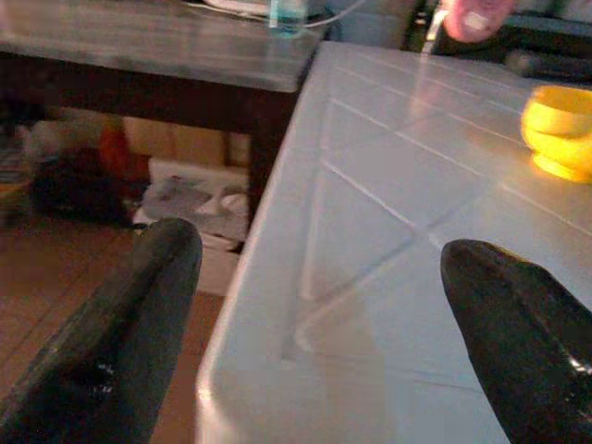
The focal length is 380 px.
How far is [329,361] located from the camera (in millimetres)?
142

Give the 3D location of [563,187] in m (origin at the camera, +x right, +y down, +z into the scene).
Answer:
(0.206, -0.026, 0.292)

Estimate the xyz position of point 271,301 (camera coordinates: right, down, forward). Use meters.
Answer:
(-0.013, 0.035, 0.163)

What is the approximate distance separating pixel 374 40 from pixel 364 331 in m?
0.956

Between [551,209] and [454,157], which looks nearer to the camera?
[551,209]

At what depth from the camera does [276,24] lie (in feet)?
2.129

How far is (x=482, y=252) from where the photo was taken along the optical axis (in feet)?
0.292

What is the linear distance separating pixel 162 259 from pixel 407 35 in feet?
3.135

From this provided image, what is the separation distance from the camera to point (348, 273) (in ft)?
0.602

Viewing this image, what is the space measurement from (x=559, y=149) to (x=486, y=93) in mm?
260

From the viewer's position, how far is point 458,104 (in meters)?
0.450

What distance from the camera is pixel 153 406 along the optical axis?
0.071 m

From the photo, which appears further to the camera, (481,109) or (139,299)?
(481,109)

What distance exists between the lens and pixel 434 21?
2.252 feet

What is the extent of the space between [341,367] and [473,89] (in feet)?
1.656

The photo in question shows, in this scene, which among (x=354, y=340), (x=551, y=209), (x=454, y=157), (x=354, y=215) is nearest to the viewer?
(x=354, y=340)

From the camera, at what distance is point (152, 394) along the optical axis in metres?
0.071

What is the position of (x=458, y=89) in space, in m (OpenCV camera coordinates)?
(0.217, -0.181, 0.515)

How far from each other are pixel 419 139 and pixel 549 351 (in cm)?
30.5

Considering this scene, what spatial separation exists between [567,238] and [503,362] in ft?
0.672

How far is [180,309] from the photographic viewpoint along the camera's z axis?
8.5cm

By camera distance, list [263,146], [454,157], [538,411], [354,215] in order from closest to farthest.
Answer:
[538,411], [354,215], [454,157], [263,146]

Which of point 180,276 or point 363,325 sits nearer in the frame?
point 180,276
